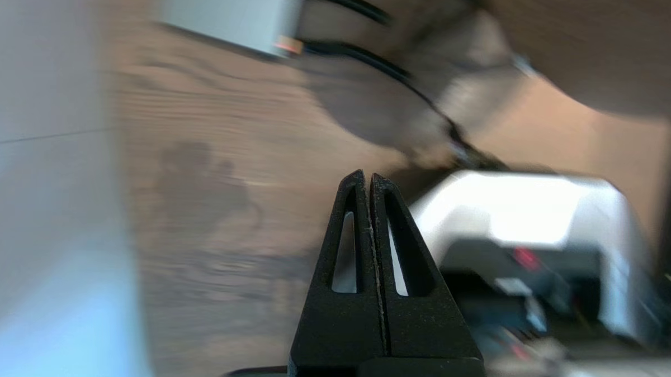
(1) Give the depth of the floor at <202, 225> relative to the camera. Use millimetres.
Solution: Around 769 millimetres.
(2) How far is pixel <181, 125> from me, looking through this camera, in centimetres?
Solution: Its depth is about 70.8 centimetres.
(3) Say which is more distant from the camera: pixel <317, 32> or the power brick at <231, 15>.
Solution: Looks like pixel <317, 32>.
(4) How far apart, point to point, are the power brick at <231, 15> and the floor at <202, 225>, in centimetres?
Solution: About 41.2 centimetres, straight-line.
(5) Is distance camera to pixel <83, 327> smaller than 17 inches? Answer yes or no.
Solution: no
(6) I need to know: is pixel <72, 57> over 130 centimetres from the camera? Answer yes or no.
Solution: no
